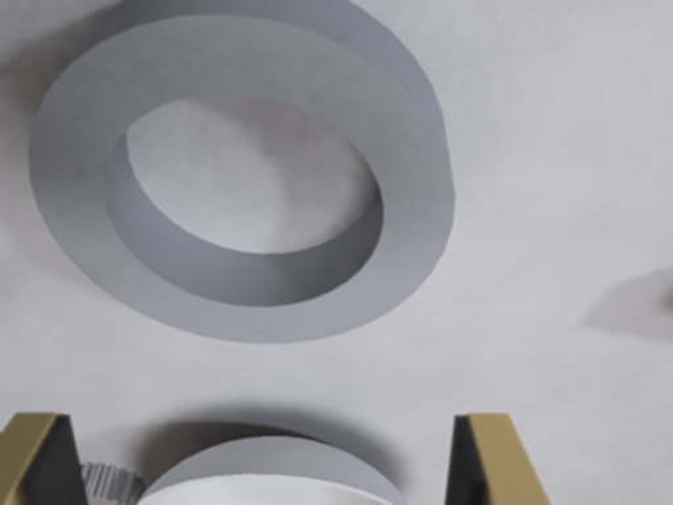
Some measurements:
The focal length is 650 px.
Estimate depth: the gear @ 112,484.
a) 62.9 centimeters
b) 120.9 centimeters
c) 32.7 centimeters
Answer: c)
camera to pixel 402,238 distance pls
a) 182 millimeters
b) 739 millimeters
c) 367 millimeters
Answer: a)
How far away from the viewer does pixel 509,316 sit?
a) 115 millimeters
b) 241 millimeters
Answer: b)
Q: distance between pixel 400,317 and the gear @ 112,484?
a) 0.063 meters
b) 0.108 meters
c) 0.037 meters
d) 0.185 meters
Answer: d)
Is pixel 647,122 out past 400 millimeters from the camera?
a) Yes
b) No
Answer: b)
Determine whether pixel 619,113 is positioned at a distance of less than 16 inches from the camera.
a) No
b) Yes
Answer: b)
